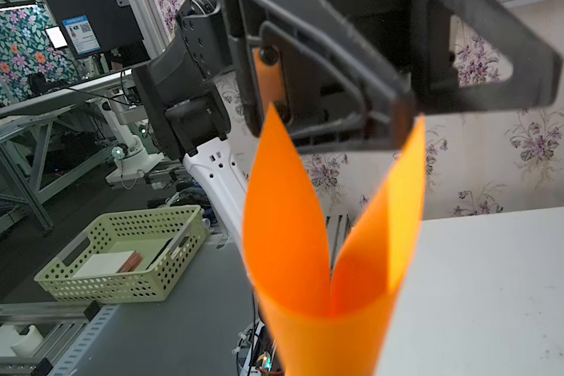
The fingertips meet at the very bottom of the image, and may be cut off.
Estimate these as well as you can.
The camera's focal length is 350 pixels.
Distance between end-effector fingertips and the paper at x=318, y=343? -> Estimated at 51 mm.
